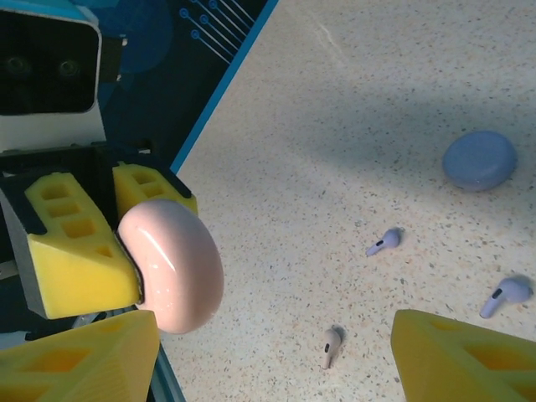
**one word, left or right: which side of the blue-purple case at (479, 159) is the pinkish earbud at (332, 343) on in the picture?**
Left

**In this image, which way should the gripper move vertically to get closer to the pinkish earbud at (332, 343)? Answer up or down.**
Down

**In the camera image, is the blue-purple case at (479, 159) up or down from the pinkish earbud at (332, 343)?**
Up

